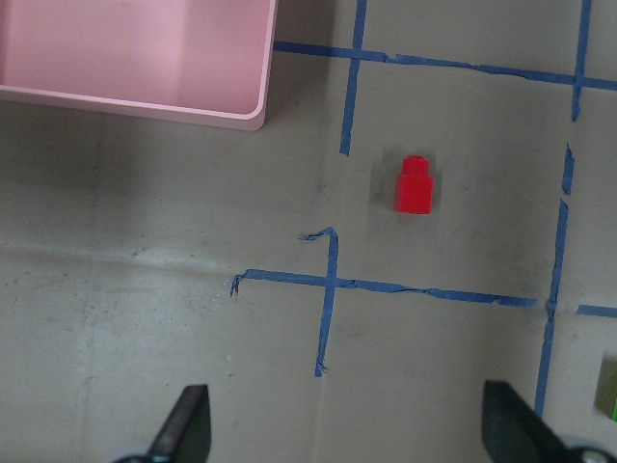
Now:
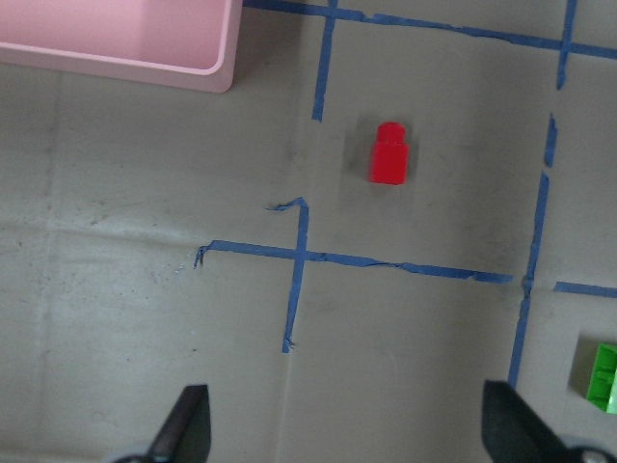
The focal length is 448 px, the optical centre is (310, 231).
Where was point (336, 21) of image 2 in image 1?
[361, 62]
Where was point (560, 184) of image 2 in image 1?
[579, 211]
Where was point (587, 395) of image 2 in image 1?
[613, 416]
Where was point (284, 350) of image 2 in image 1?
[317, 374]
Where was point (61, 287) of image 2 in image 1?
[104, 316]
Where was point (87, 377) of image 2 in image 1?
[127, 403]
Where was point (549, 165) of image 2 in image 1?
[568, 193]
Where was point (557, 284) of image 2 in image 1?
[580, 307]
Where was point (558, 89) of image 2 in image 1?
[573, 121]
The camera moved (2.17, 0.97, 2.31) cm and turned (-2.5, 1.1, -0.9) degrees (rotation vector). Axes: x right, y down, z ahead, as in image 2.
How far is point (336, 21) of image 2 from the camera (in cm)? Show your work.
Same point in image 1: (361, 62)
Lens distortion: small
Without the rotation = (361, 62) rotated by (2.5, -1.1, 0.9) degrees = (356, 40)
Disparity in x = 356 − 336 = 20 px
Pixels from centre = 356 − 310 = 46 px
Depth = (focal length × move right − pixels from centre × move ahead) ÷ disparity = (448 × 2.17 − 46 × 2.31) ÷ 20 = (972.16 − 106.26) ÷ 20 = 865.9 ÷ 20 = 43.3 cm
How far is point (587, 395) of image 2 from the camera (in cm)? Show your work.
Same point in image 1: (613, 416)
Lens distortion: small
Without the rotation = (613, 416) rotated by (2.5, -1.1, 0.9) degrees = (593, 396)
Disparity in x = 593 − 587 = 6 px, too small to triangulate
Depth by eye ≈ 47.0 cm
